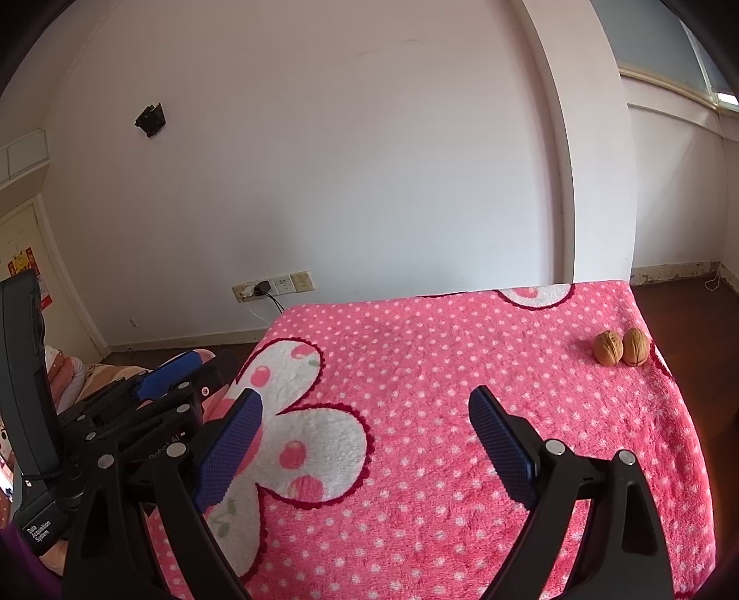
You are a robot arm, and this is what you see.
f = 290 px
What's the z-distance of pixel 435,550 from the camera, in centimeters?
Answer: I'd estimate 13.7 centimeters.
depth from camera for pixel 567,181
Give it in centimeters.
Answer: Looks like 64.4 centimeters.
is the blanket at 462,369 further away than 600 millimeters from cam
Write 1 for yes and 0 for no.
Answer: 0
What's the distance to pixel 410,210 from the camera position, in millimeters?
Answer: It's about 898 millimeters away.
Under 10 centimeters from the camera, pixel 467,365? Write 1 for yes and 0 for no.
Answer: 0
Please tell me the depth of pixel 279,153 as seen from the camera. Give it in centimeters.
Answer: That's 85.5 centimeters.
